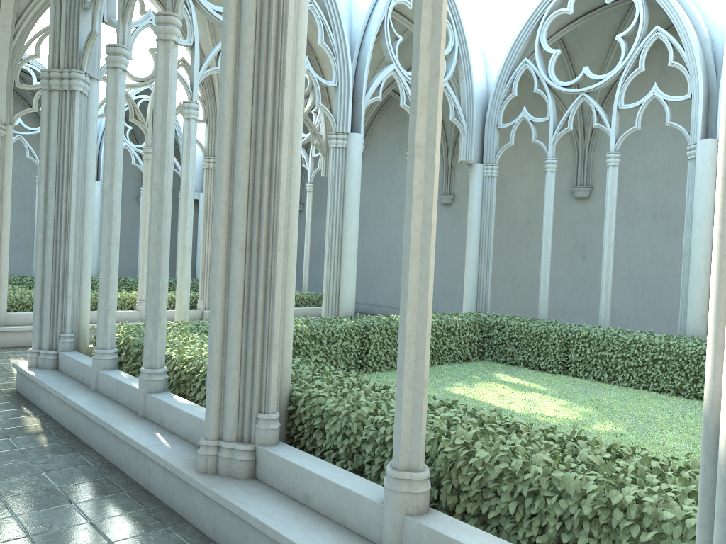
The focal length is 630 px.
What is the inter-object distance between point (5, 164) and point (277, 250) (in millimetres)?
9534

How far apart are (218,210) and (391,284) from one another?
1741 cm

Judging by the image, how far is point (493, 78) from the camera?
1392 centimetres

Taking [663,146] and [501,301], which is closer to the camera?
[663,146]

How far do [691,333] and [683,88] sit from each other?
7228 millimetres

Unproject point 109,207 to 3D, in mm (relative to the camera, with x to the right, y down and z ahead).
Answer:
(-2716, -695, 6737)

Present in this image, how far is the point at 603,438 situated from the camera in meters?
6.91

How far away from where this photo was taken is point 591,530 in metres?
2.96

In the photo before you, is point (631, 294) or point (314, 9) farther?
point (631, 294)

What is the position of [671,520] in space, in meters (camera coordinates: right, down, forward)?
(1.33, 1.07, 2.71)

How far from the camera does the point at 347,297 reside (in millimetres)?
10823

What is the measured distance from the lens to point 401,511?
326 cm

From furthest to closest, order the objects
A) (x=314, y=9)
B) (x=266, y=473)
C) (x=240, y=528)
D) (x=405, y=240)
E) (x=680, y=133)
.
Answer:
(x=680, y=133) → (x=314, y=9) → (x=266, y=473) → (x=240, y=528) → (x=405, y=240)

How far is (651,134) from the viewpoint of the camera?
15.0m

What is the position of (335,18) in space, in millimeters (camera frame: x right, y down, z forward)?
(-460, -4267, 10585)

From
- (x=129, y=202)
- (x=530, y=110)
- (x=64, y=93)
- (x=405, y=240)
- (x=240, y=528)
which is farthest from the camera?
(x=129, y=202)

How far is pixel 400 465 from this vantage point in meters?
3.30

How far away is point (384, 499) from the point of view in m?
3.33

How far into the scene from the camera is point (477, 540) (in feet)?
9.86

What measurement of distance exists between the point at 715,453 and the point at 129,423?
15.6 feet

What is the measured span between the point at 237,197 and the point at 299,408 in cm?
160

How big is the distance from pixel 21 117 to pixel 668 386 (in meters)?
23.1

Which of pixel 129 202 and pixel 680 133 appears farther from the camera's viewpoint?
pixel 129 202
